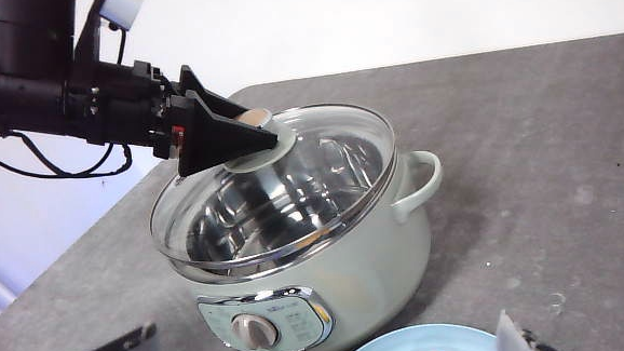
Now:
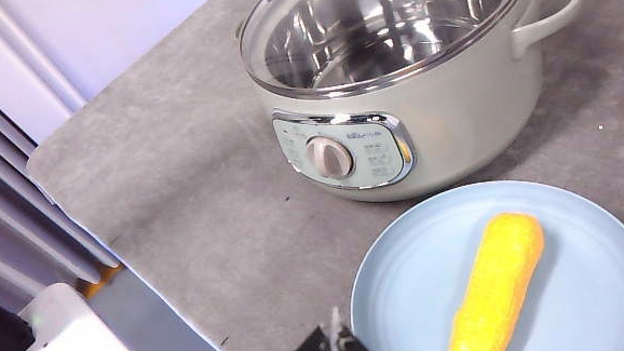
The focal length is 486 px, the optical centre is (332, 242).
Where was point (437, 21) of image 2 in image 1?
[334, 192]
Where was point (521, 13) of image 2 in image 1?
[397, 188]
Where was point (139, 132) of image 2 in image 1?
[68, 324]
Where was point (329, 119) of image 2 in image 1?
[249, 297]
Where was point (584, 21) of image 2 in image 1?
[456, 175]
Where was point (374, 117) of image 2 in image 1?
[289, 290]
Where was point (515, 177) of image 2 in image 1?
[426, 320]
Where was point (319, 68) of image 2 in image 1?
[236, 248]
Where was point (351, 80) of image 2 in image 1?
[269, 249]
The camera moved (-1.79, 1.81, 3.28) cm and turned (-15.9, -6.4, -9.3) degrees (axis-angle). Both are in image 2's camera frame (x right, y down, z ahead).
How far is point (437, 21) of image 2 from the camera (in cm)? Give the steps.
Same point in image 1: (334, 192)
Lens distortion: small
Corrected for the turn = (334, 192) rotated by (15.9, 6.4, 9.3) degrees = (411, 53)
Disparity in y = 53 - 21 = 32 px
Pixels from centre = 53 - 242 = -189 px
Depth = (focal length × move down - pixels from centre × move ahead) / disparity = (486 × 1.81 - (-189) × 3.28) / 32 = (879.66 - (-619.92)) / 32 = 1499.58 / 32 = 46.9 cm
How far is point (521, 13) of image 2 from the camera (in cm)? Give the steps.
Same point in image 1: (397, 188)
Lens distortion: small
Corrected for the turn = (397, 188) rotated by (15.9, 6.4, 9.3) degrees = (481, 58)
Disparity in y = 58 - 13 = 45 px
Pixels from centre = 58 - 242 = -184 px
Depth = (focal length × move down - pixels from centre × move ahead) / disparity = (486 × 1.81 - (-184) × 3.28) / 45 = (879.66 - (-603.52)) / 45 = 1483.18 / 45 = 33.0 cm
